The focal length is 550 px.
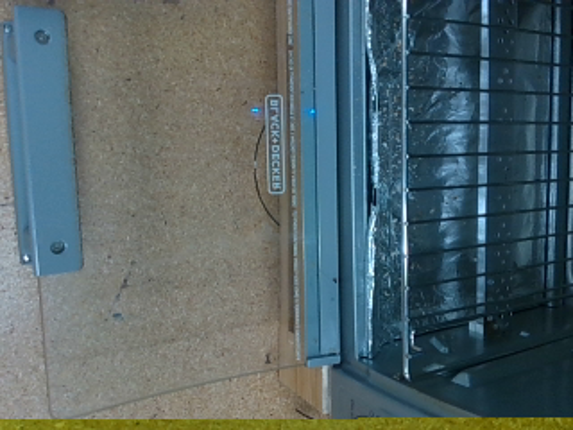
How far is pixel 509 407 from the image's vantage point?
304 mm

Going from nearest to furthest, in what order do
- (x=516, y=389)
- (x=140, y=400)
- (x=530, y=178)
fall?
(x=516, y=389)
(x=140, y=400)
(x=530, y=178)

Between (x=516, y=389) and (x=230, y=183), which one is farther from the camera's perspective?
(x=230, y=183)

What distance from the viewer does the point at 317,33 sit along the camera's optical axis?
0.35m

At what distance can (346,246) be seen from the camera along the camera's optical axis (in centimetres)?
36.2

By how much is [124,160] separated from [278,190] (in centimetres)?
11.1

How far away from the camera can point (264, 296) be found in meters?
0.41

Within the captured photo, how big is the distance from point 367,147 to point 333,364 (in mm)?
148

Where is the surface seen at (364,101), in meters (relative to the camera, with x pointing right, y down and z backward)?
(0.044, -0.071, -0.348)

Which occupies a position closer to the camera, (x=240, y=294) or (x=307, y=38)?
(x=307, y=38)

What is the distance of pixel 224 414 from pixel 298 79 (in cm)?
24.6

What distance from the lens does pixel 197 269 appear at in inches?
15.01

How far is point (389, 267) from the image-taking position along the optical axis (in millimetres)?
366

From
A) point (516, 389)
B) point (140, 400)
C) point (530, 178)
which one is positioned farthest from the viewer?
point (530, 178)

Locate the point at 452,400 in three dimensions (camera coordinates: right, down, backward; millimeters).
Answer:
(89, 106, -311)

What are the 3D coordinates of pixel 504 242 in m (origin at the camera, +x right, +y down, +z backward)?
(0.165, 0.024, -0.436)

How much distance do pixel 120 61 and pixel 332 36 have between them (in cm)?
13.4

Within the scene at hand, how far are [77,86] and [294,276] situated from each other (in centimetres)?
18.5

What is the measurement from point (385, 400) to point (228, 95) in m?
0.22

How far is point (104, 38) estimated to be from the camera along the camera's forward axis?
0.34m

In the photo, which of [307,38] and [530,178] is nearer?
[307,38]

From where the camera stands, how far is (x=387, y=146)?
1.160 ft

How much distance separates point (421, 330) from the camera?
0.39 m
